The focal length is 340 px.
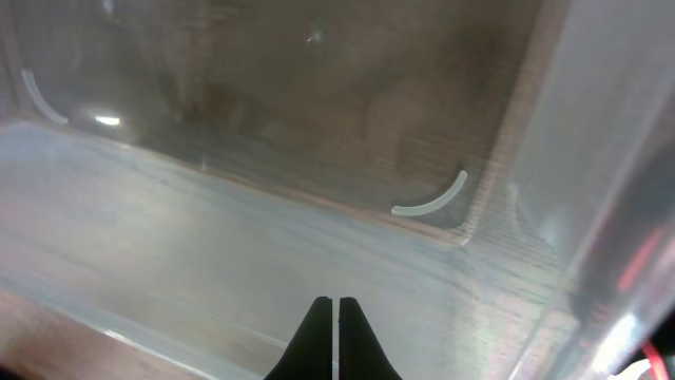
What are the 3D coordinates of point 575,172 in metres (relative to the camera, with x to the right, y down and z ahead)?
(0.099, -0.007, 0.139)

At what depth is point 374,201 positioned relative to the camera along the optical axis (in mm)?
172

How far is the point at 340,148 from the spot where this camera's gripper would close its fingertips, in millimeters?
92

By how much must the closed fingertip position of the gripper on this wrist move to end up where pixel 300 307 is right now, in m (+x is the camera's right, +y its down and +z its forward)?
(-0.021, 0.039, 0.117)

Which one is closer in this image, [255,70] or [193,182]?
[255,70]

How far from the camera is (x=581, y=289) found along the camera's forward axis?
154mm

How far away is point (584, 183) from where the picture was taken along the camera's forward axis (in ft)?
0.458

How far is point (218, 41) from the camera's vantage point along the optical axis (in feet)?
0.562

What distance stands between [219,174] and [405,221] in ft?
0.356

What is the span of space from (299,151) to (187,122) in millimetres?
70

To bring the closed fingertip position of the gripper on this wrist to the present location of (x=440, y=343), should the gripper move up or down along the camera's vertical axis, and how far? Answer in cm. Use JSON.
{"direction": "down", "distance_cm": 5.0}

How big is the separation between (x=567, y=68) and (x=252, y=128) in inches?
5.63

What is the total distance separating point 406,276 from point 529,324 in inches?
2.49

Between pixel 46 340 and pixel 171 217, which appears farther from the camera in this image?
pixel 46 340

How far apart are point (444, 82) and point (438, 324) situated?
0.125 m

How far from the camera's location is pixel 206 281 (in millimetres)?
232

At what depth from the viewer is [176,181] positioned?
21.1 cm

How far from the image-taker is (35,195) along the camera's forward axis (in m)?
0.264

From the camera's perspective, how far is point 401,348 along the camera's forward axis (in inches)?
7.76

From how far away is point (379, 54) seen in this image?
0.489 feet

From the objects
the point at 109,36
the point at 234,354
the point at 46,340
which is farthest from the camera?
the point at 46,340

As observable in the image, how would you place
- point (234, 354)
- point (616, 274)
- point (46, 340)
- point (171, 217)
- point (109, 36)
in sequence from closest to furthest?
1. point (616, 274)
2. point (109, 36)
3. point (171, 217)
4. point (234, 354)
5. point (46, 340)

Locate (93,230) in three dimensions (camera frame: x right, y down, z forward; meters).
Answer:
(-0.181, 0.031, 0.254)

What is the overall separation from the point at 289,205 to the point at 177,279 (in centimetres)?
11.4

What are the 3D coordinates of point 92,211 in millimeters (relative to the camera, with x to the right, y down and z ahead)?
(-177, 16, 248)

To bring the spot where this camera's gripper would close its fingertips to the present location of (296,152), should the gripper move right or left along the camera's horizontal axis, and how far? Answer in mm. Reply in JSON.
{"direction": "left", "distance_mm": 19}

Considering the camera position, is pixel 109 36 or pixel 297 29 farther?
pixel 109 36
